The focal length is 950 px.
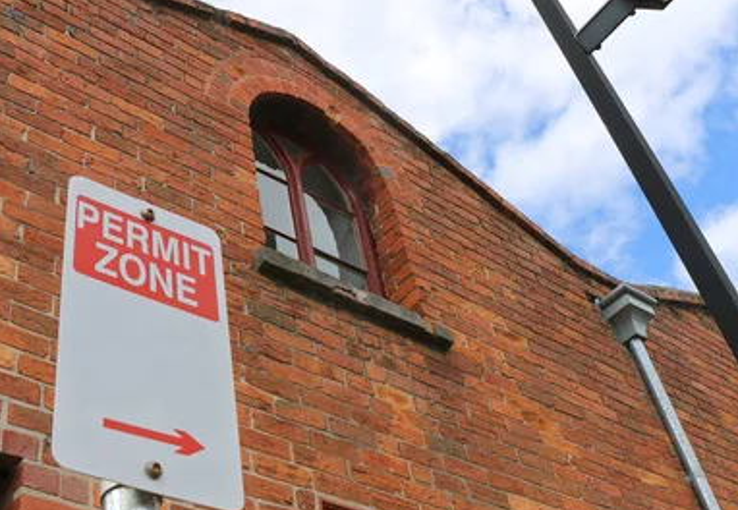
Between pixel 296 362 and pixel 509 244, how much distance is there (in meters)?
2.83

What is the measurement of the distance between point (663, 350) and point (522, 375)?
227cm

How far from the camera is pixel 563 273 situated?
274 inches

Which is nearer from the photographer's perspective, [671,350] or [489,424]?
[489,424]

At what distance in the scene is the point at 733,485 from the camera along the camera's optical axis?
6.53 metres

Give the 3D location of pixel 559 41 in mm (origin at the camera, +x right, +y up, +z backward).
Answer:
(918, 1035, -4721)

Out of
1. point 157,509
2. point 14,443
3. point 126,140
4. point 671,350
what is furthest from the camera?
point 671,350

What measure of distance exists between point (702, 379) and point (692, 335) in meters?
0.57

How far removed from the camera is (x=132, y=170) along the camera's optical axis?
14.5 ft

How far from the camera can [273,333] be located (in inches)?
170

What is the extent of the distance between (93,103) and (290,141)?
186 cm

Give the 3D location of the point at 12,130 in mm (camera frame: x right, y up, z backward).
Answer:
(-1531, 537, -4007)

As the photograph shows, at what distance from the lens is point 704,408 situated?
714cm

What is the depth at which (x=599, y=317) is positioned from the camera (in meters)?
6.88

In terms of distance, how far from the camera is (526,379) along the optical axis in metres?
5.55

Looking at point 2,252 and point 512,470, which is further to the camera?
point 512,470

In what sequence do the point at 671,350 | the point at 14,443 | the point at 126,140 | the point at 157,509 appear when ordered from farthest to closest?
the point at 671,350 → the point at 126,140 → the point at 14,443 → the point at 157,509

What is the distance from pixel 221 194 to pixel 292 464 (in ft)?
5.11

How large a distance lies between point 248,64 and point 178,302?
14.2ft

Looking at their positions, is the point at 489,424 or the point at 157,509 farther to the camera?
the point at 489,424

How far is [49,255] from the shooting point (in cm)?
369

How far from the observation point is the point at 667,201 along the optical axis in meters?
4.12

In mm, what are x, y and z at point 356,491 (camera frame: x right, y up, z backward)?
(-54, -1001, -4017)
